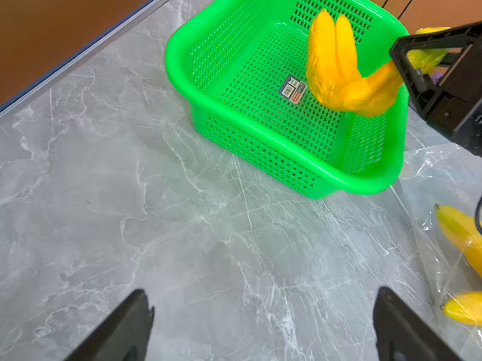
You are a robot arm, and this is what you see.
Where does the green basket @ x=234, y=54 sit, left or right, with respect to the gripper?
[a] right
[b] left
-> [b] left
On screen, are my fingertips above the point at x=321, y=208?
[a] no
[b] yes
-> [a] no
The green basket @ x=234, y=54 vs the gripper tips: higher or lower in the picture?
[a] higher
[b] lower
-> [a] higher
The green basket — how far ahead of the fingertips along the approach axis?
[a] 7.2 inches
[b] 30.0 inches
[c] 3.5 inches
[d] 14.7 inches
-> [d] 14.7 inches
